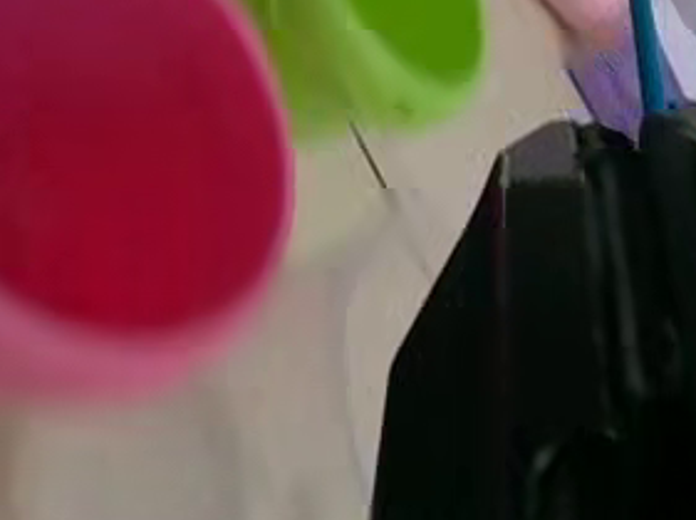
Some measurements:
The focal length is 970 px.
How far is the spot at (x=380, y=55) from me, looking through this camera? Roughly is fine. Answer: 11 inches.
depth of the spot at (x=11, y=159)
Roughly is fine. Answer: 10 inches.
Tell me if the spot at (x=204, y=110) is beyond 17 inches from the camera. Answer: No.
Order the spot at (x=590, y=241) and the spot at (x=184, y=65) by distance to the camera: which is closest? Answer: The spot at (x=590, y=241).
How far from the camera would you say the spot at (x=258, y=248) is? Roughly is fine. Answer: 9 inches.
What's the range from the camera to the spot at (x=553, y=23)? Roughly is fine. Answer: 27 inches.
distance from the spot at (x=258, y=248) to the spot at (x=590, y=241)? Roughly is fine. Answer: 6 inches.
